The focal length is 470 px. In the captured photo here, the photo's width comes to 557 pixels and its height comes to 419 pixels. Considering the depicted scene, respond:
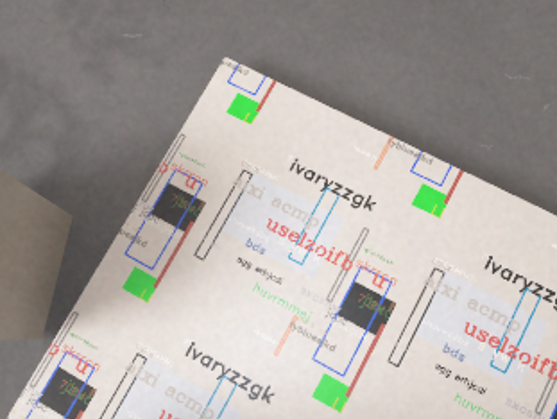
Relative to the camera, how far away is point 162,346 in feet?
0.426

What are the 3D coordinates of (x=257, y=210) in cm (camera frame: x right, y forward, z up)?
(-0.7, 14.2, -0.1)

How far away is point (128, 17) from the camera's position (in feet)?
0.557

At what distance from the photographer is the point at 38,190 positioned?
0.151 m

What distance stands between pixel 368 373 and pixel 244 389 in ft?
0.115

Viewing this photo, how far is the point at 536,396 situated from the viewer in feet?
0.426

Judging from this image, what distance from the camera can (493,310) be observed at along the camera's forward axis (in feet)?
0.446

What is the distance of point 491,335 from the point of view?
134mm

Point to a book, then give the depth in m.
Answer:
(292, 375), 0.129 m

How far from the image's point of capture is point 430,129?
0.161 meters

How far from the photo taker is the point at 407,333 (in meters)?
0.133

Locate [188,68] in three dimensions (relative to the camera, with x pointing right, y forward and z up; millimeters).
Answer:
(-31, 165, 48)
